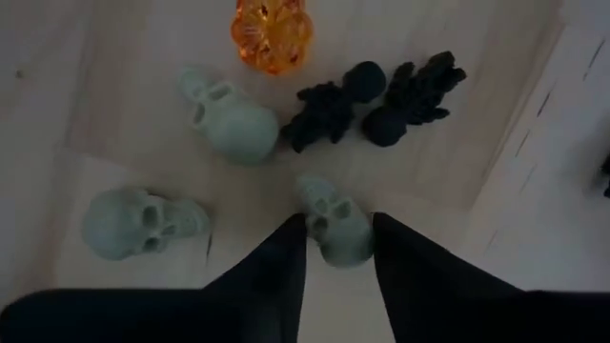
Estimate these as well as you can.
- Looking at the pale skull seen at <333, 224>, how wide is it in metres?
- 0.018m
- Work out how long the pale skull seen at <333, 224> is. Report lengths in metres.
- 0.027m
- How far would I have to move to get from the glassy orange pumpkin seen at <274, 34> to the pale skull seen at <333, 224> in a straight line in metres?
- 0.056m
